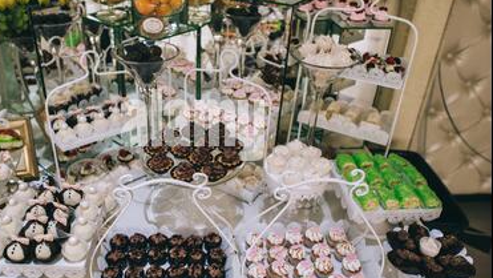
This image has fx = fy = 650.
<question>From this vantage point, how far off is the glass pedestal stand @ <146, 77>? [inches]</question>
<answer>Somewhere near 63.1 inches.</answer>
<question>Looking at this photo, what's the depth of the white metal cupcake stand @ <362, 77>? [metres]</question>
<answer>Roughly 1.685 metres.</answer>
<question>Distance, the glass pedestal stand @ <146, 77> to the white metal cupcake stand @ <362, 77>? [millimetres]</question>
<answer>I'd say 554 millimetres.</answer>
